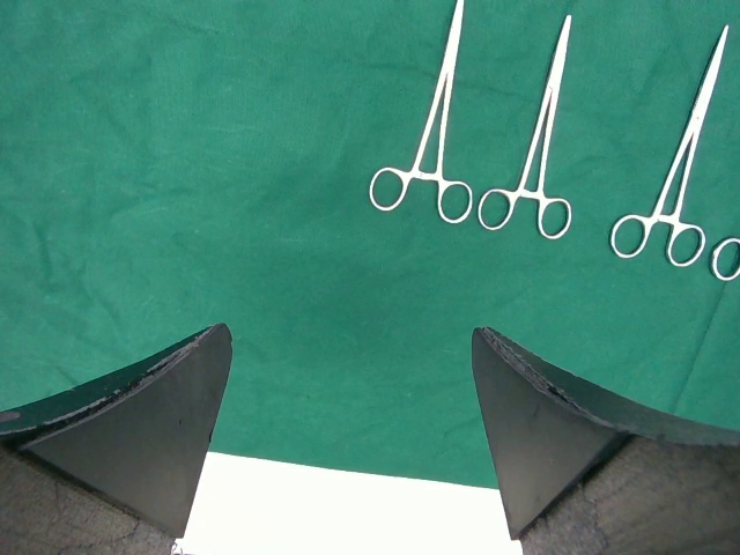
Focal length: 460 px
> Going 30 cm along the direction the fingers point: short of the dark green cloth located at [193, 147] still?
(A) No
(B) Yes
A
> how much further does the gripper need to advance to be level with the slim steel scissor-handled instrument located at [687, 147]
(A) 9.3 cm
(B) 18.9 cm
B
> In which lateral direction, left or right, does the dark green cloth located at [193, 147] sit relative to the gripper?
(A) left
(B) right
A
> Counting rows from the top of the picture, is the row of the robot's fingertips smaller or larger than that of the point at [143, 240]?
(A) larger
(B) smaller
A
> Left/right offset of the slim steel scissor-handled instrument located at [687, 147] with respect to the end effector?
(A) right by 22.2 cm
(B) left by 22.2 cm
A
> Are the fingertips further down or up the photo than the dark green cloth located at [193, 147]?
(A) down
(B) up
A
